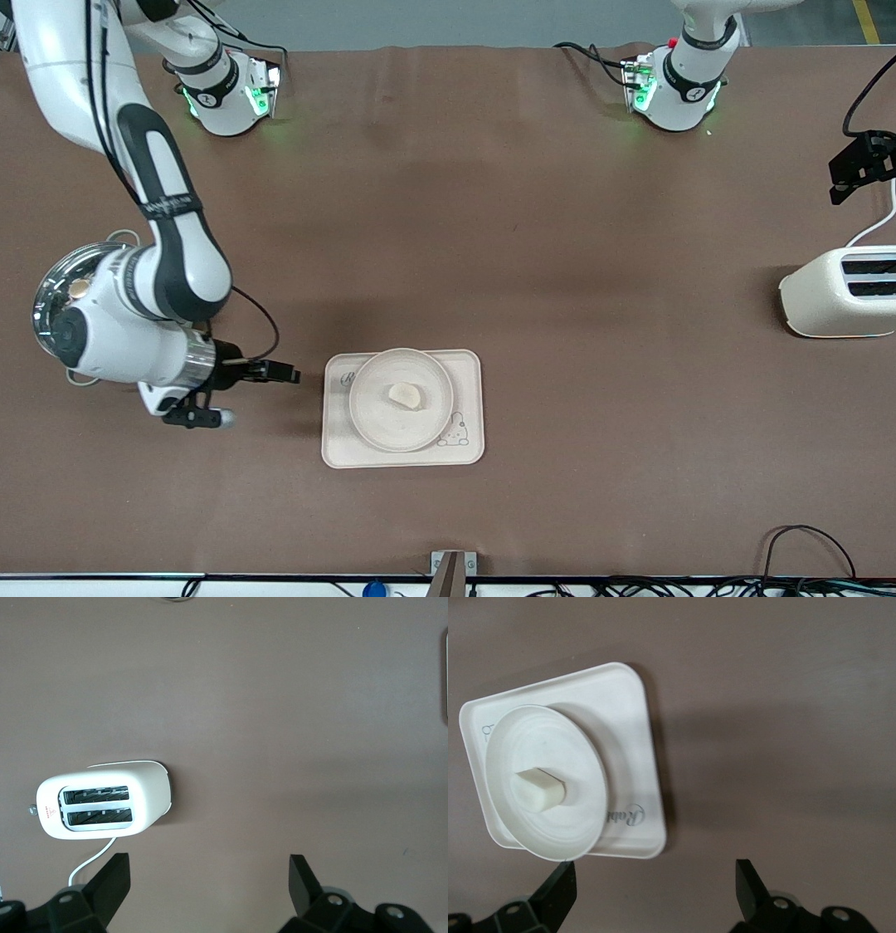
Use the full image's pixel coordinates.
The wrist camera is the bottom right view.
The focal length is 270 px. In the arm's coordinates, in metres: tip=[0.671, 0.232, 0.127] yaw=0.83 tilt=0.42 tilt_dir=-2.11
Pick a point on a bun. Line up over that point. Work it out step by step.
Bun: pixel (540, 791)
Spot straight below the gripper: (713, 799)
Gap right in the picture ≈ -0.198 m
Gap up in the picture ≈ 0.000 m
Picture right, in the arm's axes = (cos(yaw), sin(yaw)) = (cos(0.83), sin(0.83)) = (0.675, 0.738)
Picture up, in the arm's axes = (-sin(yaw), cos(yaw)) = (-0.738, 0.675)
Move = gap right × picture right + gap up × picture up = -0.198 × (0.675, 0.738) + 0.000 × (-0.738, 0.675) = (-0.134, -0.146) m
Goal = tip + move = (0.671, 0.232) + (-0.134, -0.146) = (0.537, 0.086) m
Distance to move = √((-0.134)² + (-0.146)²) = 0.198 m
Already lined up (within 0.02 m)? 0.198 ≥ 0.02, so no
